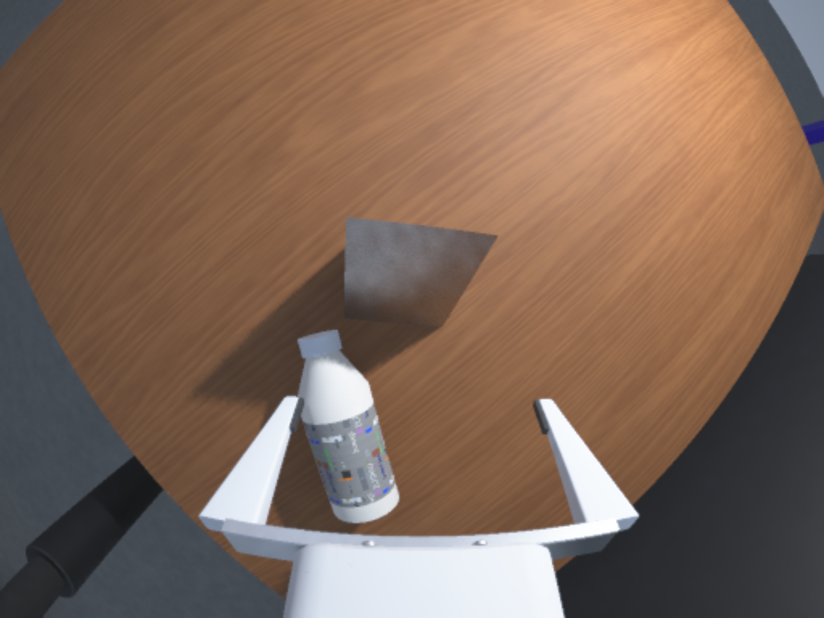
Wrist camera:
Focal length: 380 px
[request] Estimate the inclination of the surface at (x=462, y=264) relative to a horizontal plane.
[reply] about 62 degrees
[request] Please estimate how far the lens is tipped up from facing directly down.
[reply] about 9 degrees
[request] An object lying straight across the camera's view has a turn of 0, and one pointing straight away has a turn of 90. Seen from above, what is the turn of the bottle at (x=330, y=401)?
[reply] about 77 degrees
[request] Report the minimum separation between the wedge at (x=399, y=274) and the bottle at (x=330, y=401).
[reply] about 0.7 inches
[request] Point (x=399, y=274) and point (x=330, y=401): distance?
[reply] about 3.8 inches
